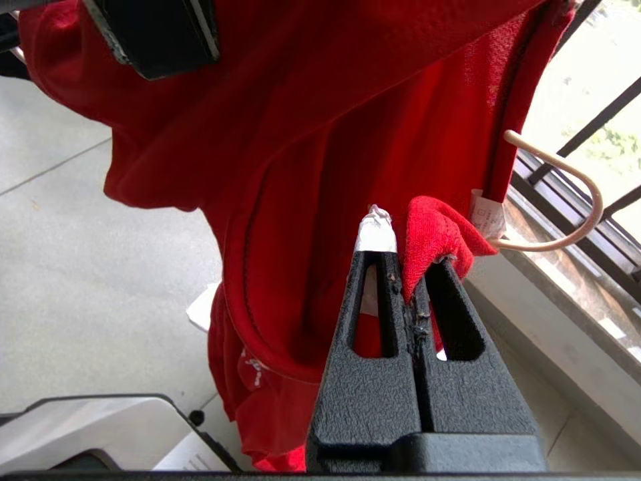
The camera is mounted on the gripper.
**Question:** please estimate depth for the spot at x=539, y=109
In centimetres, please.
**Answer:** approx. 78.1 centimeters

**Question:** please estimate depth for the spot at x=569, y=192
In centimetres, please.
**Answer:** approx. 79.5 centimeters

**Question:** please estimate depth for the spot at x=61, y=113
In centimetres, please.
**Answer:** approx. 112.2 centimeters

